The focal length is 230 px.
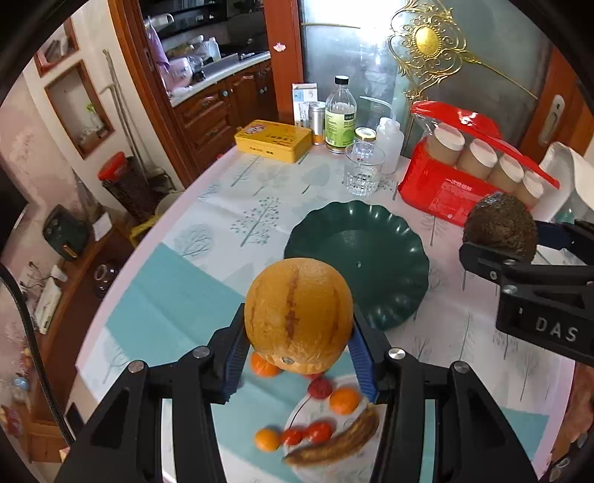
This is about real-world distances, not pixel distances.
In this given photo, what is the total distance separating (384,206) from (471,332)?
0.991 feet

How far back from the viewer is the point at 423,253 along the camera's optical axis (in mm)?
347

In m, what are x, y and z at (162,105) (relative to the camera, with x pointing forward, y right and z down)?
(0.811, -0.656, -0.722)

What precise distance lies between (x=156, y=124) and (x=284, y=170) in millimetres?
904

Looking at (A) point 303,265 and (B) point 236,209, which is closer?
(A) point 303,265

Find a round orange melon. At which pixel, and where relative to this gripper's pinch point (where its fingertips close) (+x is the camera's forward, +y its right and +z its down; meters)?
(298,315), offset (-0.043, 0.001, -0.010)

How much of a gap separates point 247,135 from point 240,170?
0.101 m

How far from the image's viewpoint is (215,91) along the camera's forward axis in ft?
3.677

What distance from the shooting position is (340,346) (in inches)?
3.64

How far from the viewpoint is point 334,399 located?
249 millimetres

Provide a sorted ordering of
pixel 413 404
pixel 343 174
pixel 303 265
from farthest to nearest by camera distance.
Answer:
pixel 343 174 → pixel 303 265 → pixel 413 404

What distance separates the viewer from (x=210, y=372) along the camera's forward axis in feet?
0.224

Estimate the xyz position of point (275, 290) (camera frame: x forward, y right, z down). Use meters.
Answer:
(0.092, -0.008, 0.016)

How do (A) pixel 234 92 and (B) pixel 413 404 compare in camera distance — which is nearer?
(B) pixel 413 404

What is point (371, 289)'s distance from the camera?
0.345m

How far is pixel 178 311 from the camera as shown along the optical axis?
351 mm

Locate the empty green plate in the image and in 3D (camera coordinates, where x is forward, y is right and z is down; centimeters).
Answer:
[386,256], at (37.2, 15.5, 0.7)

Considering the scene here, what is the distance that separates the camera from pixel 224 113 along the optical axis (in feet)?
4.239

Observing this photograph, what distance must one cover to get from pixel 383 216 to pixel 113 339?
1.911 feet
